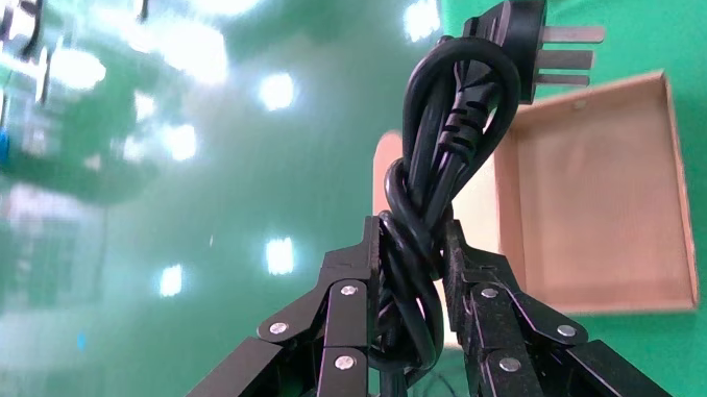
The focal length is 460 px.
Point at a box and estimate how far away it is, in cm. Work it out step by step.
Position in the image: (571, 204)
Edge pixels: (555, 97), (586, 312)
Span in pixels = sqrt((586 - 555)**2 + (312 - 97)**2) = 217 px
Real span ~ 23.7 cm
Distance = focal length * real span / span in pixels = 460 * 23.7 / 217 = 50.2 cm
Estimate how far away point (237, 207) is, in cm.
82.2
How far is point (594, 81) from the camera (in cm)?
51.6
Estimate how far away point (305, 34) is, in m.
0.785
